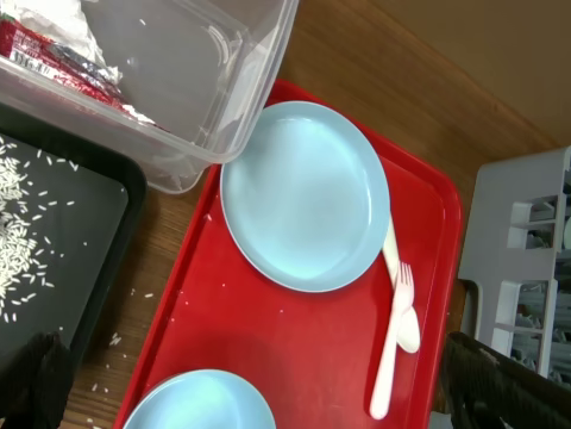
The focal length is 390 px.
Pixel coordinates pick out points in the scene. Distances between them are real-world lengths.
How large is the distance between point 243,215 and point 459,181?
0.983ft

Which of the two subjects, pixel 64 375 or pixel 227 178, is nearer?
pixel 64 375

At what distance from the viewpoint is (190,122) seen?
0.348 meters

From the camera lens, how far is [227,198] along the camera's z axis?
0.345m

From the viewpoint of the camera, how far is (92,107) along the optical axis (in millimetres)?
216

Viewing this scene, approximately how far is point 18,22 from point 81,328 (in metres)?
0.224

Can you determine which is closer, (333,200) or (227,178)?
(227,178)

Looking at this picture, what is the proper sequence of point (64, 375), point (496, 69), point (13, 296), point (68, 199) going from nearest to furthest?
point (64, 375) < point (13, 296) < point (68, 199) < point (496, 69)

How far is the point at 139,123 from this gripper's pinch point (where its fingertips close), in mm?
179

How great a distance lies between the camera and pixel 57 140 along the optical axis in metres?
0.272

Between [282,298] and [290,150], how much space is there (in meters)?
0.145

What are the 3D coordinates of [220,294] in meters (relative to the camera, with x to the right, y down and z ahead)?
(-0.057, 0.070, 0.335)

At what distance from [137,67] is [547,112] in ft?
1.833

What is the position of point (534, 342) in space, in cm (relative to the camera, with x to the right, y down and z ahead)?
(23.6, 12.1, 38.1)

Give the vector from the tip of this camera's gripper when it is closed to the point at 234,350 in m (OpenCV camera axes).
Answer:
(-0.036, 0.085, 0.238)

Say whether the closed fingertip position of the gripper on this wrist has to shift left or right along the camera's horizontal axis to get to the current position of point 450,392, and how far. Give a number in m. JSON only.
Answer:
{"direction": "right", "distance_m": 0.047}

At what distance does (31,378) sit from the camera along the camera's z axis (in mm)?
75

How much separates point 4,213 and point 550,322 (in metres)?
0.478

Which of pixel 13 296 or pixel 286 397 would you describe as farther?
pixel 286 397

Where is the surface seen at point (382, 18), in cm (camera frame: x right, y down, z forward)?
(11.9, -24.3, 48.7)

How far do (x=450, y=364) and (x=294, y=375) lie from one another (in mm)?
287

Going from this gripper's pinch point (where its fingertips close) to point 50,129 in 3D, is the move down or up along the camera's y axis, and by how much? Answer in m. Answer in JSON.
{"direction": "up", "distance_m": 0.095}

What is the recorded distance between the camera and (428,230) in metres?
0.461

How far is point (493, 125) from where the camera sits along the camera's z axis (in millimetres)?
552

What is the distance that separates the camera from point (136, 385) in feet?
0.934

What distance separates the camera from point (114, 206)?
307 millimetres

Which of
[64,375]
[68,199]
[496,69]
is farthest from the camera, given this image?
[496,69]
